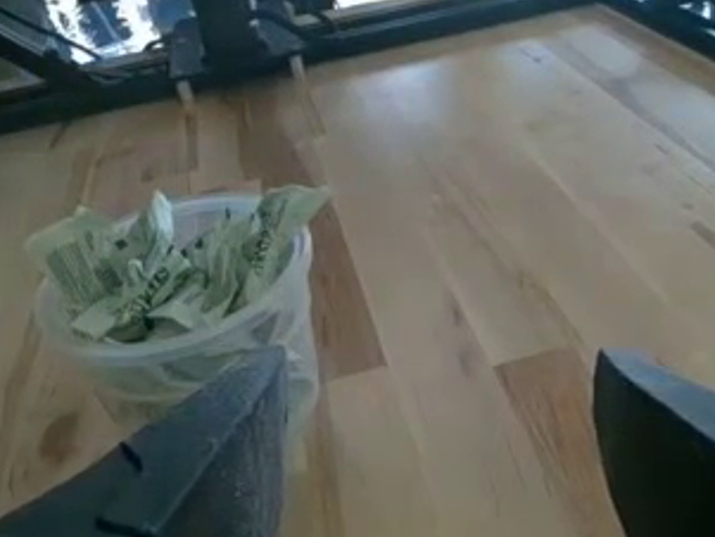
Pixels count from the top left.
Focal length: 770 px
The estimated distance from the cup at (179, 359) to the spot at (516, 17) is 596 mm.
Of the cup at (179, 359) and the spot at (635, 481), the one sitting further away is the cup at (179, 359).
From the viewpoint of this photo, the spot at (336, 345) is 375 mm away.
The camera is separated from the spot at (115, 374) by 267 mm.
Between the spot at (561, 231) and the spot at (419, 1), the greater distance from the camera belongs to the spot at (419, 1).
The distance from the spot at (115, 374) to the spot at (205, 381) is 30 mm.
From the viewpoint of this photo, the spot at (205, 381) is 272 mm away.
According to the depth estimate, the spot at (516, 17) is 744 mm from the camera.
